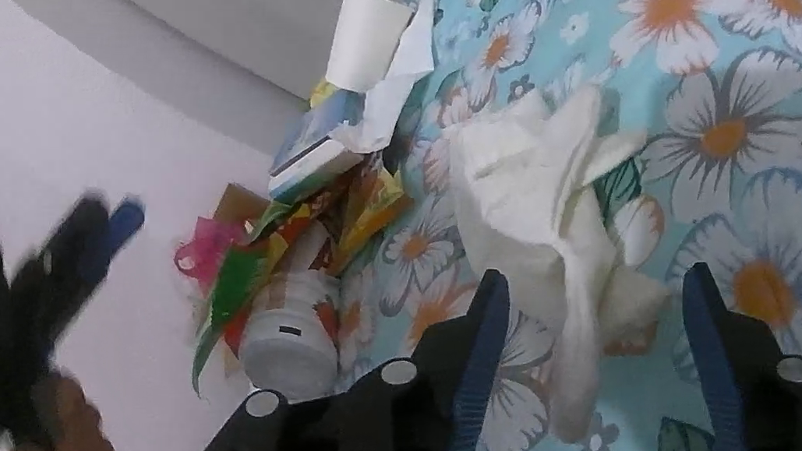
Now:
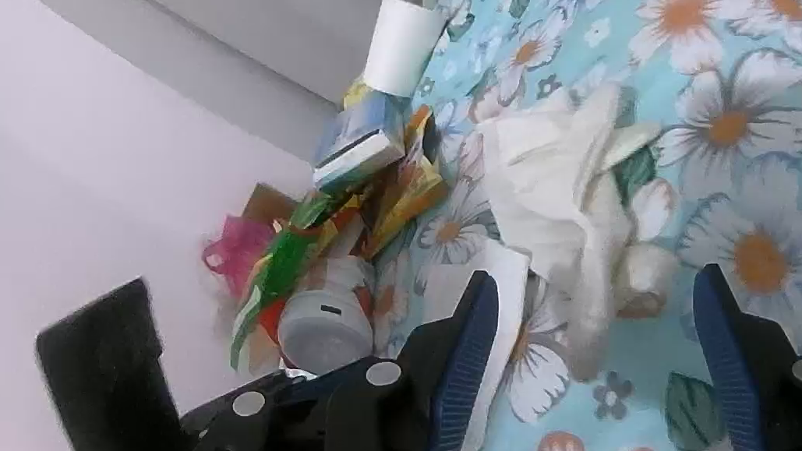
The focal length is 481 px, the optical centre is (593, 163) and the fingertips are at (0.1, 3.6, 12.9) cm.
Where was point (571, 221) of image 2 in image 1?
[547, 245]
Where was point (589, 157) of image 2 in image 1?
[568, 170]
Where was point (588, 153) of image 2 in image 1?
[566, 165]
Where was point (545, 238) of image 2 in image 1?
[519, 260]
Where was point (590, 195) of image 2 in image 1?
[569, 213]
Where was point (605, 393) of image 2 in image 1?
[588, 437]
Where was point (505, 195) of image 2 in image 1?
[471, 212]
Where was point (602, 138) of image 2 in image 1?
[582, 148]
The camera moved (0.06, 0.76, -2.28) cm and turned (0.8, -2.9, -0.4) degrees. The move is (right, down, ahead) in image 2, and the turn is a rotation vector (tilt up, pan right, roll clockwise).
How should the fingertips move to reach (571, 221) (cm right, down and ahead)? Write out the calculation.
Match in image 1: (547, 245)
Lens distortion: small
With the camera's turn undone = (547, 245) rotated by (-0.8, 2.9, 0.4) degrees = (571, 251)
Parallax in y = 251 - 221 = 30 px
Pixels from centre = 251 - 163 = 88 px
Depth = (focal length × move down - pixels from centre × move ahead) / parallax = (481 × 0.76 - 88 × (-2.28)) / 30 = (365.56 - (-200.64)) / 30 = 566.2 / 30 = 18.9 cm
Right of the camera = (x - centre x) × depth / focal length = (571 - 593) × 18.9 / 481 = -0.9 cm
Down from the camera = (y - centre y) × depth / focal length = (221 - 163) × 18.9 / 481 = 2.3 cm
From the fingertips = (right, down, depth) - fingertips = (-0.9, 2.3, 18.9) - (0.1, 3.6, 12.9) = (-1.0, -1.3, 6.0) cm
Would closing now pinch that exact spot? no
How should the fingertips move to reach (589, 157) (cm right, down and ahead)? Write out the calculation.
Match in image 1: (568, 170)
Lens distortion: small
With the camera's turn undone = (568, 170) rotated by (-0.8, 2.9, 0.4) degrees = (592, 177)
Parallax in y = 177 - 157 = 20 px
Pixels from centre = 177 - 163 = 14 px
Depth = (focal length × move down - pixels from centre × move ahead) / parallax = (481 × 0.76 - 14 × (-2.28)) / 20 = (365.56 - (-31.92)) / 20 = 397.48 / 20 = 19.9 cm
Right of the camera = (x - centre x) × depth / focal length = (589 - 593) × 19.9 / 481 = -0.2 cm
Down from the camera = (y - centre y) × depth / focal length = (157 - 163) × 19.9 / 481 = -0.2 cm
From the fingertips = (right, down, depth) - fingertips = (-0.2, -0.2, 19.9) - (0.1, 3.6, 12.9) = (-0.3, -3.8, 7.0) cm
Would closing now pinch that exact spot? no
